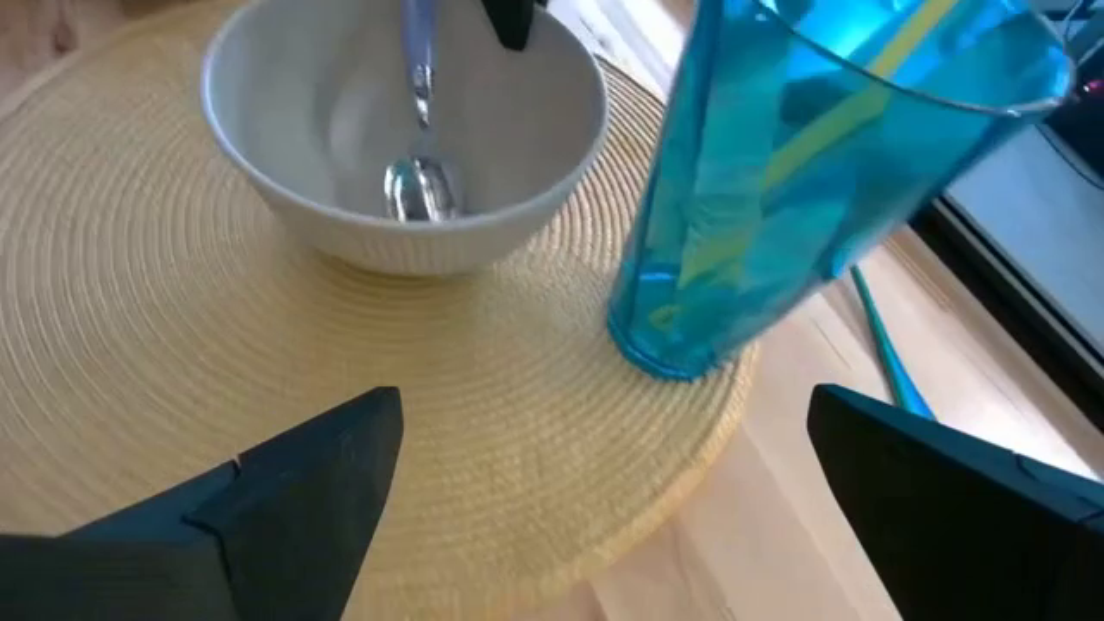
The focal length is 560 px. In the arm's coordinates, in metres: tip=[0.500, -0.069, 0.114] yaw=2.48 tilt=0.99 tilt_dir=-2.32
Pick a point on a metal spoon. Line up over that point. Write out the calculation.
Metal spoon: at (418, 187)
Spot straight below the gripper: (545, 549)
Error right in the image ≈ -0.066 m
Error up in the image ≈ 0.150 m
Image right, in the arm's axes = (cos(yaw), sin(yaw)) = (cos(2.48), sin(2.48)) = (-0.789, 0.614)
Image up, in the arm's axes = (-sin(yaw), cos(yaw)) = (-0.614, -0.789)
Move = error right × image right + error up × image up = -0.066 × (-0.789, 0.614) + 0.150 × (-0.614, -0.789) = (-0.040, -0.159) m
New position = tip + move = (0.500, -0.069) + (-0.040, -0.159) = (0.460, -0.228) m
Distance to move = √((-0.040)² + (-0.159)²) = 0.164 m
Lined up before moving (within 0.02 m)? 0.164 ≥ 0.02, so no
